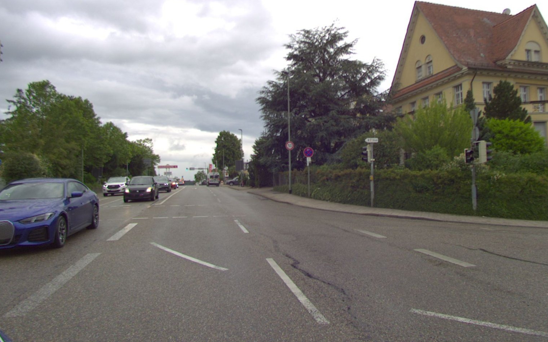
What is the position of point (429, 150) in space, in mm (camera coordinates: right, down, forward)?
(7966, -1044, 18080)

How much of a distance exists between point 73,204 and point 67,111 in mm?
33574

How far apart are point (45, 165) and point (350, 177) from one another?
26.3 meters

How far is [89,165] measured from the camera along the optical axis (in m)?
46.8

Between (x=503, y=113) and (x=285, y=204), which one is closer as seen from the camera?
(x=285, y=204)

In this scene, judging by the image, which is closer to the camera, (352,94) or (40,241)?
(40,241)

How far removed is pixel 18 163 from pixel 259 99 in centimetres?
1967

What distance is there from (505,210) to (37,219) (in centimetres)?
1549

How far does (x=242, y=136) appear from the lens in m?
57.1

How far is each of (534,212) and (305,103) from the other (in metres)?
18.6

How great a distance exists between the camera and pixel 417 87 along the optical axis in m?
32.4

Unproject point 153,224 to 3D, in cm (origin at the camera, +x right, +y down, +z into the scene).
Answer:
(-360, 155, 1107)

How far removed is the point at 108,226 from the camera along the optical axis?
1076cm

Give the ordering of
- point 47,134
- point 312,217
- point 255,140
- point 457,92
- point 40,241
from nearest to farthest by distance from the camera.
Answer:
point 40,241, point 312,217, point 457,92, point 47,134, point 255,140

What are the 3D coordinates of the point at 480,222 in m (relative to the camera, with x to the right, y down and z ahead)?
(7.42, 1.78, 12.66)

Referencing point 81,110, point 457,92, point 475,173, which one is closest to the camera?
point 475,173

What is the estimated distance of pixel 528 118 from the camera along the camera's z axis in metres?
23.5

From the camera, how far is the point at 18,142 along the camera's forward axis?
1375 inches

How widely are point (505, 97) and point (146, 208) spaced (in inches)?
925

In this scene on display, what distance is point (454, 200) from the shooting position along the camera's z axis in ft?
48.7

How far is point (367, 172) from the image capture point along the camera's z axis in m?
17.3

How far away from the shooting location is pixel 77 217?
29.3ft

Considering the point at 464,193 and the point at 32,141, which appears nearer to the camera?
the point at 464,193
